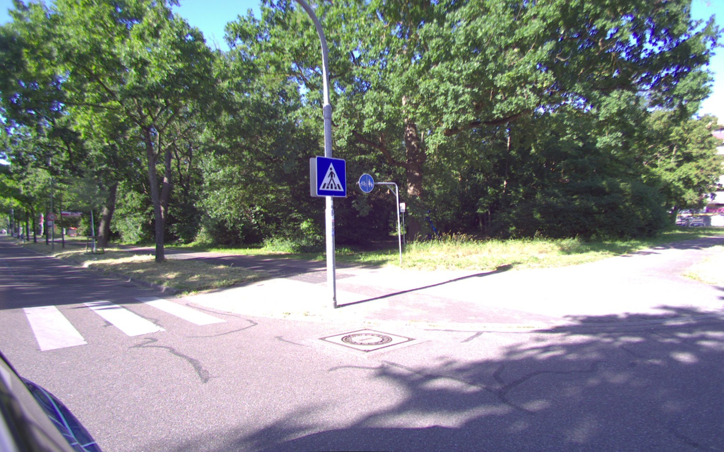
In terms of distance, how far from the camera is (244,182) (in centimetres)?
1764

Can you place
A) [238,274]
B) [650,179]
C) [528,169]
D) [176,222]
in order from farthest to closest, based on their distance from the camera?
[176,222] → [650,179] → [528,169] → [238,274]

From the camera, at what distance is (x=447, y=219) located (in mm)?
40823

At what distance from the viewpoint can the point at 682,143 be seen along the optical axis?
3636cm

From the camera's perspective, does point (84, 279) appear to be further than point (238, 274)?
Yes

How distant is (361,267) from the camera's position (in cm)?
1353

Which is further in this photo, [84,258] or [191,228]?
[191,228]

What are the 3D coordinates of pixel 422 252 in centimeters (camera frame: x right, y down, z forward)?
(311, 125, 1764)

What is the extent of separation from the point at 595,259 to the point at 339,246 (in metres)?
13.1

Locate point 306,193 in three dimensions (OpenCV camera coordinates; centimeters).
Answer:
(-283, -168, 2105)

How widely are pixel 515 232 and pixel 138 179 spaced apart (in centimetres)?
3310

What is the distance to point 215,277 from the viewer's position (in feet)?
37.2

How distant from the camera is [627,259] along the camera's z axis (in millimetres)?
13922

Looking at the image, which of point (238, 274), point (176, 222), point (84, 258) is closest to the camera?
point (238, 274)

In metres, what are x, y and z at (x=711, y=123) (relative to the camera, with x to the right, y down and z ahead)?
(31.63, -8.74, 33.48)

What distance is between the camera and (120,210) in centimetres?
3696

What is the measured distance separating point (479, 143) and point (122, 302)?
16.6m

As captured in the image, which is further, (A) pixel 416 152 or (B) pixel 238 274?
(A) pixel 416 152

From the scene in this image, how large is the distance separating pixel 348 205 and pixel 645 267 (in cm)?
1484

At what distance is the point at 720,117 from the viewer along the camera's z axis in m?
33.3

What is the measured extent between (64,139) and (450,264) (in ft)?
86.4

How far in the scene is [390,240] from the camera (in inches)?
1539

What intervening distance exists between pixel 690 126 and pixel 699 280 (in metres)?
33.5
